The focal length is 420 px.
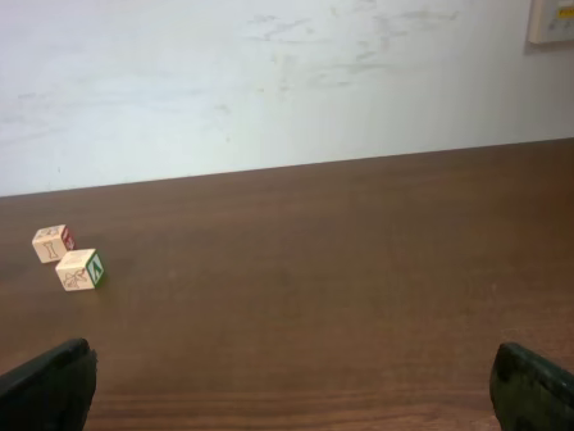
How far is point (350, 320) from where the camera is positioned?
343mm

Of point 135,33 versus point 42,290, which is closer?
point 42,290

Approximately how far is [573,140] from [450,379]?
500 millimetres

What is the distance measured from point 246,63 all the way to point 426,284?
374 mm

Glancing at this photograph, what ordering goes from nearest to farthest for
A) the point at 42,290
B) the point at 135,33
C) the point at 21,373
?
the point at 21,373
the point at 42,290
the point at 135,33

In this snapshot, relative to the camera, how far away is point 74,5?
0.522 meters

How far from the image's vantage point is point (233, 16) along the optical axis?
529 mm

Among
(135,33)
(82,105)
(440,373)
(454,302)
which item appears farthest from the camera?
(82,105)

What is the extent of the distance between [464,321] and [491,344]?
2.7cm

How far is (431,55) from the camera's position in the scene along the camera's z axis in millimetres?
558

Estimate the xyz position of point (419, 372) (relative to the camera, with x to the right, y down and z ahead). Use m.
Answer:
(0.093, 0.110, 0.291)

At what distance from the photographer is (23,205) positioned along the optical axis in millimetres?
614

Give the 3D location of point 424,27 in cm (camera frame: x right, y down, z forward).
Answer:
(18.2, -24.8, 54.0)

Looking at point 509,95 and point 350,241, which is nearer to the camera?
point 350,241

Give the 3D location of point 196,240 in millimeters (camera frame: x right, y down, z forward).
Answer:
(-102, 28, 475)

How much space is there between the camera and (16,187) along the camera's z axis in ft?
2.128

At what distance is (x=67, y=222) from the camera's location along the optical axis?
21.60 inches

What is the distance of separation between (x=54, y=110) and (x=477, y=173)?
1.941 ft

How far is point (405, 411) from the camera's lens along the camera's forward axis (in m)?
0.267

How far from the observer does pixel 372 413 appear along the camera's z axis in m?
0.268

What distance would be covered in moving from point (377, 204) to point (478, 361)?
0.786ft

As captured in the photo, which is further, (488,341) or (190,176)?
(190,176)

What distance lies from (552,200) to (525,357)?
1.516 ft
